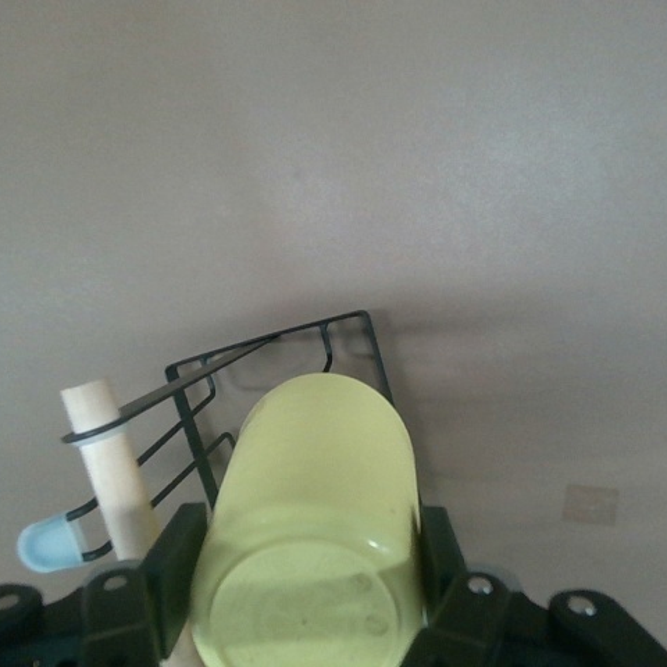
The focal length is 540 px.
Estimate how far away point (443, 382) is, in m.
0.32
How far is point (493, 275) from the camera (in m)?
0.30
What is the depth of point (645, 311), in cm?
29.5
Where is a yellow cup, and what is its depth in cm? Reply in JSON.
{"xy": [307, 575], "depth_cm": 12.8}
